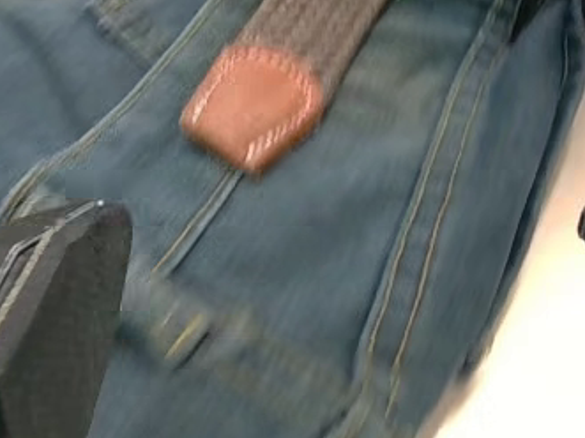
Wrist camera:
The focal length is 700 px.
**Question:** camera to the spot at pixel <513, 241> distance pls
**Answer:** Approximately 0.208m

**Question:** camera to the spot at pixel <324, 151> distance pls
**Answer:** Approximately 0.212m

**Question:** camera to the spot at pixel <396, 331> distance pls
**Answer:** Approximately 0.188m

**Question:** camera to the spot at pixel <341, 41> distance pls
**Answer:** Approximately 0.231m

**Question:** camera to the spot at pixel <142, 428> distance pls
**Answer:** Approximately 0.174m

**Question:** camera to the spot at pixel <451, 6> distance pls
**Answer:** Approximately 0.244m

